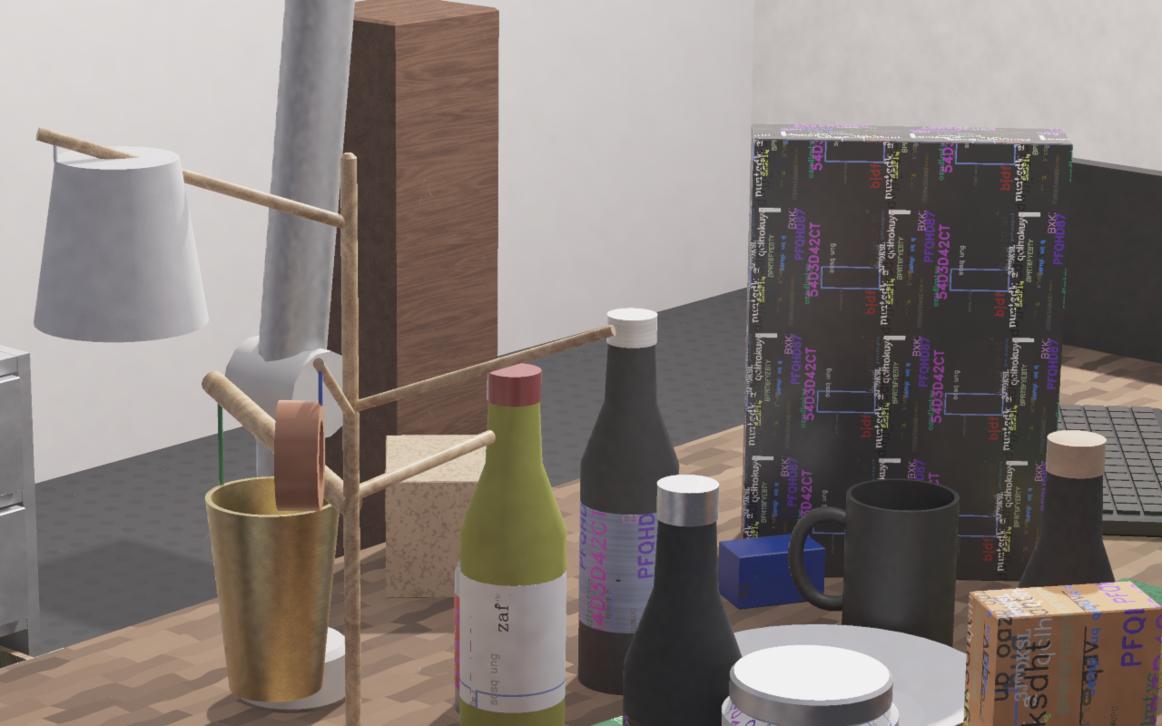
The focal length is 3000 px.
Query: Pick the farther one: pixel <630, 498> or the cup at <119, 250>.
Result: Pixel <630, 498> is deeper.
Query: Pick the farther one: pixel <1037, 652> or pixel <725, 406>.
Result: Pixel <725, 406> is deeper.
Query: Pick the farther one: pixel <286, 640> or the box at <765, 571>.
Result: The box at <765, 571> is deeper.
Query: How much distance separates the camera from pixel <931, 400>?
Result: I'd say 2.00 metres.
